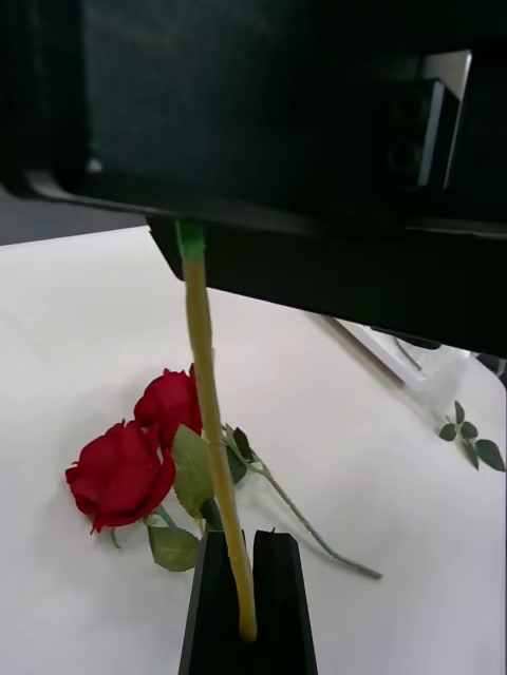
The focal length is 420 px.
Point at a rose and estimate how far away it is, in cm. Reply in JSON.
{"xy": [124, 475], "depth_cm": 30.6}
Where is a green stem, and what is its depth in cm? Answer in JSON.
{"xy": [264, 471], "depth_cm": 42.4}
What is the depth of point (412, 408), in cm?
70.9
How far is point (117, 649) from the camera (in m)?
0.281
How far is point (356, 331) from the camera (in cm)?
75.5
